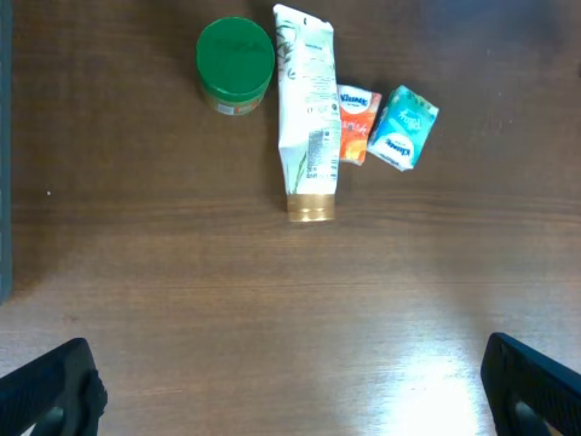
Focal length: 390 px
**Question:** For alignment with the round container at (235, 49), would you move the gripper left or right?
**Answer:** left

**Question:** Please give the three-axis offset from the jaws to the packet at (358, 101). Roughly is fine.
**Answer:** 7 cm to the right; 0 cm up; 35 cm forward

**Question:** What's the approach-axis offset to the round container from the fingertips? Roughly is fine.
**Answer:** 29 cm

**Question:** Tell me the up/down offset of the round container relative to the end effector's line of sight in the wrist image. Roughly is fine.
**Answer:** 6 cm up

